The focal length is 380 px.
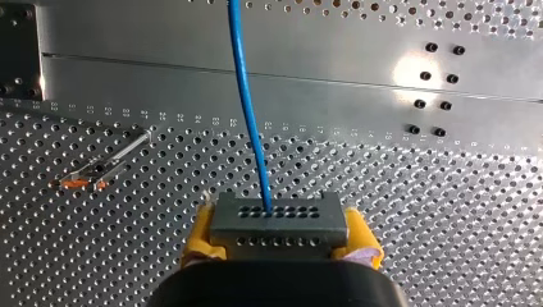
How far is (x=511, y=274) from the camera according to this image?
0.503 metres

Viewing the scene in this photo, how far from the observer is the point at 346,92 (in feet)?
1.410

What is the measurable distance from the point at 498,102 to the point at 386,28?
15.5cm

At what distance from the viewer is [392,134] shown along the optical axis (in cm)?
44.5

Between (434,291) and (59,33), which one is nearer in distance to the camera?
(59,33)

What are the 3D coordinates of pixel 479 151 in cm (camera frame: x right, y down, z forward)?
(24.1, -1.5, 45.2)

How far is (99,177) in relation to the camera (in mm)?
299

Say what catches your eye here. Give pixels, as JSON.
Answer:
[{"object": "blue cable", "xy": [247, 96]}, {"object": "grey connector", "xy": [278, 221]}]

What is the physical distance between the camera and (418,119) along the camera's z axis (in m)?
0.440

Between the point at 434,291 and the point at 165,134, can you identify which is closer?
the point at 165,134

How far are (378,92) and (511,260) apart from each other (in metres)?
0.285

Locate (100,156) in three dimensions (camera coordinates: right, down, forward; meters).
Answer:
(-0.200, -0.009, 0.449)

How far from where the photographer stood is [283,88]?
428mm

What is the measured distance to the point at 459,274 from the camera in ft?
1.647

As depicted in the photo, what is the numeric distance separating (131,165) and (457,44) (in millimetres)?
389

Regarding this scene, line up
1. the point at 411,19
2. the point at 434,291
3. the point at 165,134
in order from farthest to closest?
the point at 434,291 → the point at 165,134 → the point at 411,19

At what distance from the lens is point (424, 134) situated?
445 millimetres

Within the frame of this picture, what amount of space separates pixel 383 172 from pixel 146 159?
11.03 inches
